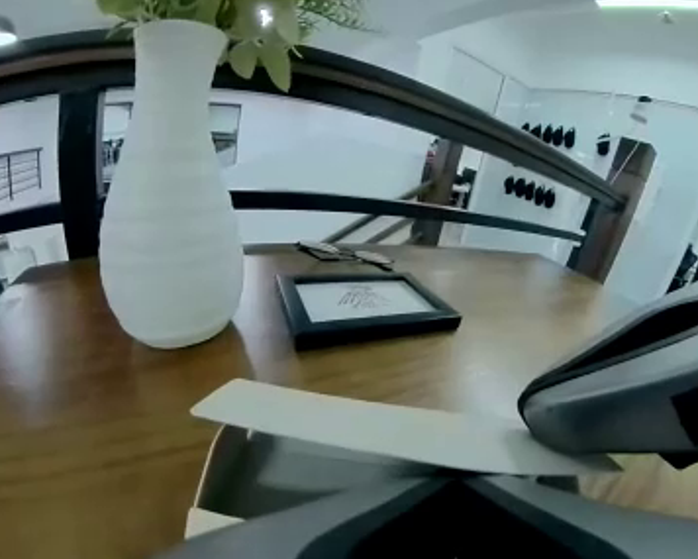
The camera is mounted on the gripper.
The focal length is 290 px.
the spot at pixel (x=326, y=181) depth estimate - 84.2 inches
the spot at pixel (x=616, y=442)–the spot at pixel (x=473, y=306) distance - 10.5 inches
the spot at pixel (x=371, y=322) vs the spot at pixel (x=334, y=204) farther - The spot at pixel (x=334, y=204)
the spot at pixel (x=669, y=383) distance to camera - 1.8 inches
